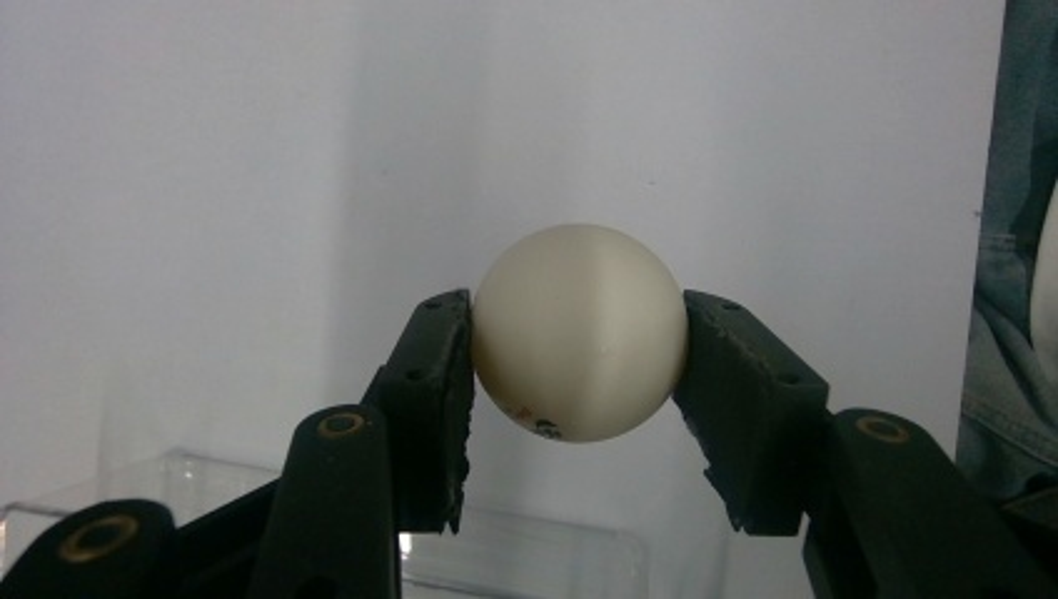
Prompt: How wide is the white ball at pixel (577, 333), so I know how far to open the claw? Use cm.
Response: Somewhere near 3.5cm.

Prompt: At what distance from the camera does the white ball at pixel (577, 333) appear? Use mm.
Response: Roughly 77mm from the viewpoint.

